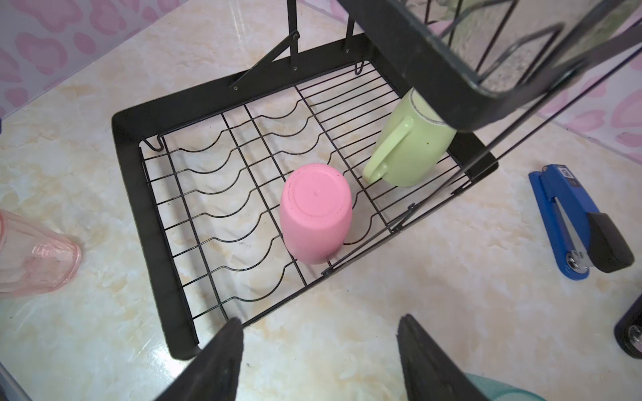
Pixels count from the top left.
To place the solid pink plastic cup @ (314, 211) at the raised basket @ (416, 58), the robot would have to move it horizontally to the right in the image.
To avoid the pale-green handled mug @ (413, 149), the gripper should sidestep left.
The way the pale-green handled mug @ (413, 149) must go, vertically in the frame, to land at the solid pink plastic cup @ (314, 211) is down.
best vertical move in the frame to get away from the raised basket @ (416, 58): down
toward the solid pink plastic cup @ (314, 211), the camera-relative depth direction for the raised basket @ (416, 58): farther
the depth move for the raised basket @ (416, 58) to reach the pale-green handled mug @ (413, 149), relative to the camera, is farther
